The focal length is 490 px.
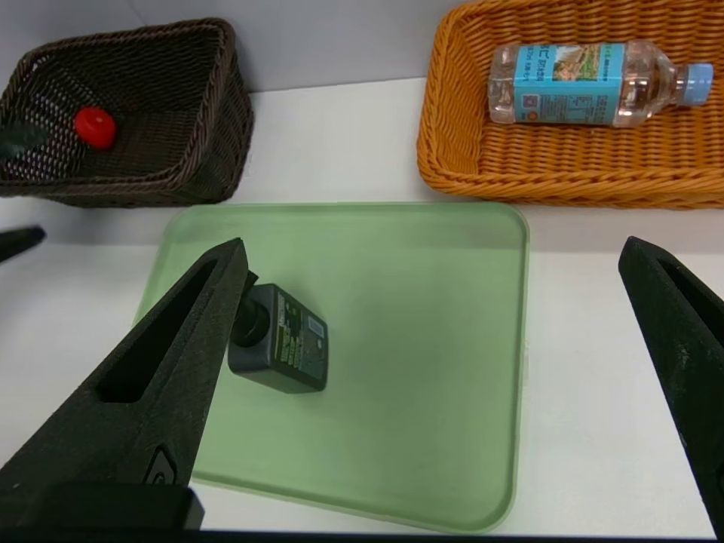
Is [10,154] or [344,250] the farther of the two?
[344,250]

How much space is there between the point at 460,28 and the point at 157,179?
1.013ft

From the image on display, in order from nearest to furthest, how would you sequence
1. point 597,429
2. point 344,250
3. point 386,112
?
point 597,429 < point 344,250 < point 386,112

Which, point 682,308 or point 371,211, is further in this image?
point 371,211

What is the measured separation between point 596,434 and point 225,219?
16.18 inches

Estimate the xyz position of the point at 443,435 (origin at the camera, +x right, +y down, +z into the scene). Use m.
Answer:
(0.064, 0.128, 0.378)

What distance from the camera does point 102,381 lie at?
79 mm

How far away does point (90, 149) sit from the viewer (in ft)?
2.12

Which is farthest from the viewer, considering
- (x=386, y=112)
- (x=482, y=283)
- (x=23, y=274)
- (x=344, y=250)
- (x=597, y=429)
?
(x=23, y=274)

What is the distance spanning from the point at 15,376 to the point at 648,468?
62.1 centimetres

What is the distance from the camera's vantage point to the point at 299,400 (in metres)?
0.43

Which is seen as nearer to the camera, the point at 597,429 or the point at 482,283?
the point at 597,429

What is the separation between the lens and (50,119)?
60.8cm

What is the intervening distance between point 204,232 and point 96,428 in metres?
0.49

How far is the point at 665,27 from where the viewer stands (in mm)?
401

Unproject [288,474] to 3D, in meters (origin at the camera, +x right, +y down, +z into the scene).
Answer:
(-0.060, 0.168, 0.406)

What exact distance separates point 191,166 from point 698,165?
43.6 centimetres

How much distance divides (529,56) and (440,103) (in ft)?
0.29

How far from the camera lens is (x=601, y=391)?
35.4 cm

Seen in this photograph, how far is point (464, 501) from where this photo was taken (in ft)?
1.16

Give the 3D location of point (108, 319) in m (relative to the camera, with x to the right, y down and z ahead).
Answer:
(-0.272, 0.052, 0.541)

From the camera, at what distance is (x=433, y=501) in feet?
1.19

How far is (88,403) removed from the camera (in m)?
0.07
